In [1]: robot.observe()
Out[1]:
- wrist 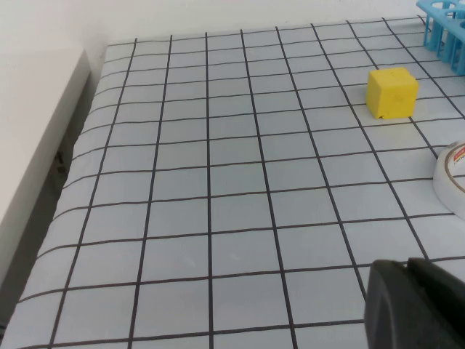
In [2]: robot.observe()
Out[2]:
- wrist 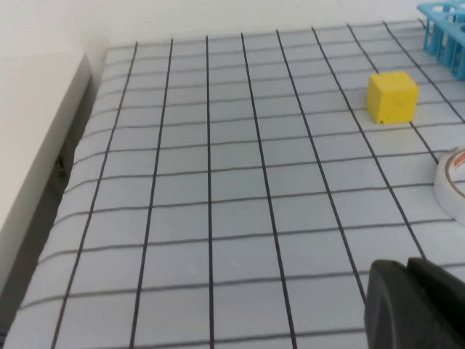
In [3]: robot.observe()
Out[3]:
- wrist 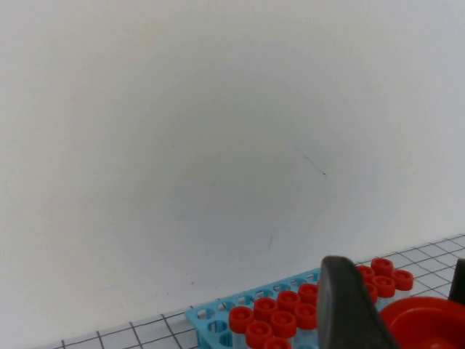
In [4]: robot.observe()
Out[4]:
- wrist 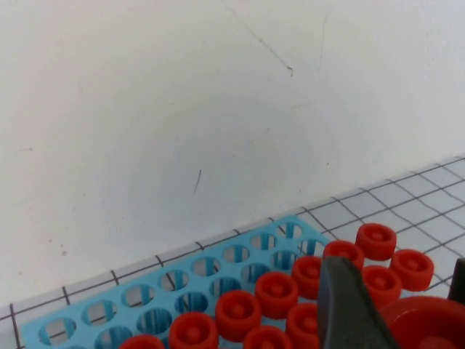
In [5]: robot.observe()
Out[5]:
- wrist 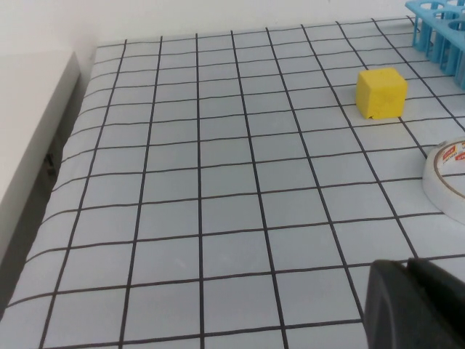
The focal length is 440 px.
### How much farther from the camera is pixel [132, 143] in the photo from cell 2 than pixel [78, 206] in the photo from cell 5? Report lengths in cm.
8.2 centimetres

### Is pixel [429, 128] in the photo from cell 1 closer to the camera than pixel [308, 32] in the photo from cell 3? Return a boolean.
true

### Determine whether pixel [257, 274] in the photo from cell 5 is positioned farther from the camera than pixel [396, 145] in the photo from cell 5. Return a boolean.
false

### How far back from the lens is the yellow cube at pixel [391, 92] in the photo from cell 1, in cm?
44.4 centimetres

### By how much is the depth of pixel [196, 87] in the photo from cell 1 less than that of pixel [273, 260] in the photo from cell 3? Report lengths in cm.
20.9 centimetres

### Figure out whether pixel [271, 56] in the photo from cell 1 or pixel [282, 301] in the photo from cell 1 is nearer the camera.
pixel [282, 301] in the photo from cell 1

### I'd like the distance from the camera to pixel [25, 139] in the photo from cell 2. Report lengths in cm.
51.0 centimetres

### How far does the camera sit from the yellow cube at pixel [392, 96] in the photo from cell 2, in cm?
44.4 centimetres

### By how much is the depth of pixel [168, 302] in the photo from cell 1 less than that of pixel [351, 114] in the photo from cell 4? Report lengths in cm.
22.9 centimetres

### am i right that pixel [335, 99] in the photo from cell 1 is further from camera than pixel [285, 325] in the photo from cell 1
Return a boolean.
true

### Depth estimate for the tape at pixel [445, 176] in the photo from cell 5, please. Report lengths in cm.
39.0 centimetres

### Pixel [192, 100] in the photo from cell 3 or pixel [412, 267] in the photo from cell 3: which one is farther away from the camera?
pixel [412, 267] in the photo from cell 3

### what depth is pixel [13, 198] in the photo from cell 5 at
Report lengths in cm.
44.0 centimetres

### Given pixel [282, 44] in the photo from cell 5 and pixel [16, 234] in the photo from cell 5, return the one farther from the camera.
pixel [282, 44] in the photo from cell 5

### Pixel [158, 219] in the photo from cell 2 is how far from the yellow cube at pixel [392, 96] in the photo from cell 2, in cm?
26.0 centimetres

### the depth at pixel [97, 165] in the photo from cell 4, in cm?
40.5 centimetres

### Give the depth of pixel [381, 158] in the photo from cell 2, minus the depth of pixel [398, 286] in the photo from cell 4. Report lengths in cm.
12.1 centimetres

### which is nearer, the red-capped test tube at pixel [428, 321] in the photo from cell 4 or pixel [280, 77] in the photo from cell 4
the red-capped test tube at pixel [428, 321] in the photo from cell 4

